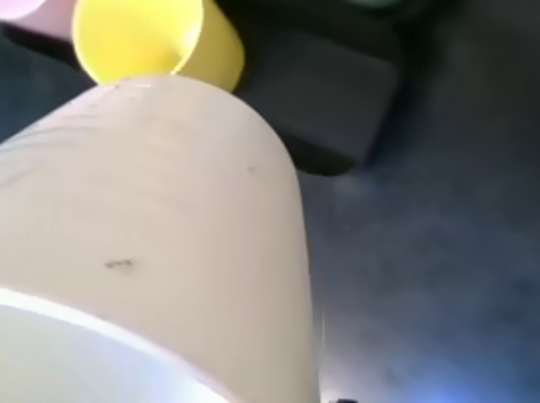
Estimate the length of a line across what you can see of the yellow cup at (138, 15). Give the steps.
Actual span ≈ 8.0 cm
Edge pixels: (76, 12), (228, 21)
Span in pixels = √((228 − 76)² + (21 − 12)²) = 152 px
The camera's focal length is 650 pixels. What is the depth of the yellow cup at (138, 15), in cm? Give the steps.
Distance = focal length × actual span ÷ span in pixels = 650 × 8.0 ÷ 152 = 34.2 cm
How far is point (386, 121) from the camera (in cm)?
37.7
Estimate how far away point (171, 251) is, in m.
0.077
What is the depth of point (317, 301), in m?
0.382
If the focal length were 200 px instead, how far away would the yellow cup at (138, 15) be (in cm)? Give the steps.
Distance = focal length × actual span ÷ span in pixels = 200 × 8.0 ÷ 152 = 10.5 cm
